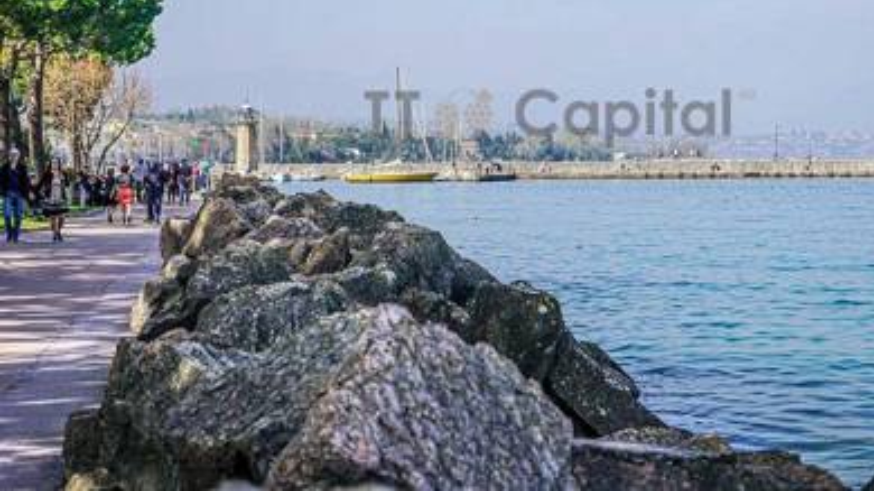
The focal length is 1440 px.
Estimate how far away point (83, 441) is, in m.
7.809
